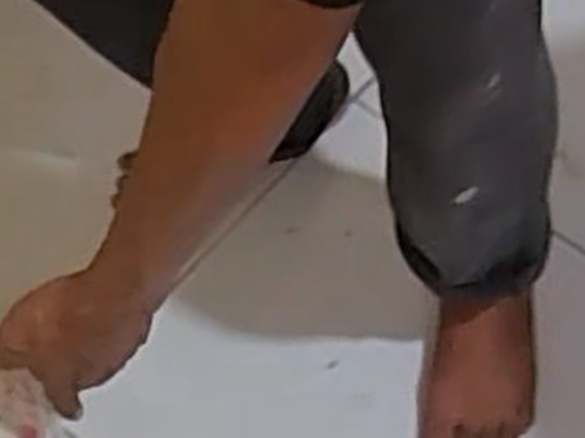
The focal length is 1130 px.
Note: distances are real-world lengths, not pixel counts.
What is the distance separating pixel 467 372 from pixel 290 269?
0.569ft

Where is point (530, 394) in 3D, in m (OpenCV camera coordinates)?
(0.190, 0.140, 0.884)

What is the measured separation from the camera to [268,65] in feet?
1.499

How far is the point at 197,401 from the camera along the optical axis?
36.12 inches

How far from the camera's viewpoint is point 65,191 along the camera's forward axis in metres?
1.026

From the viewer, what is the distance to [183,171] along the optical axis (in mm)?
507

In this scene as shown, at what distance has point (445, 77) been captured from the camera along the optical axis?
54.8cm

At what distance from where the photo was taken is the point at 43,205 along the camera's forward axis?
1.020 meters

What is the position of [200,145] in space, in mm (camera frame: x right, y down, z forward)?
(-39, -32, 494)

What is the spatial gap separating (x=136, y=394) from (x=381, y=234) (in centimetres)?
23.7

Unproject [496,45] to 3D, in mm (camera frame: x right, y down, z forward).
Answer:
(101, -86, 549)

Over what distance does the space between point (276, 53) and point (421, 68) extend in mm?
133

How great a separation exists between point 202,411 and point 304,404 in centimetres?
8.1

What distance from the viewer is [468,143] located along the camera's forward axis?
0.562 m

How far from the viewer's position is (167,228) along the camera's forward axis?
1.735ft

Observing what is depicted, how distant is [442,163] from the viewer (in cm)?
58.3
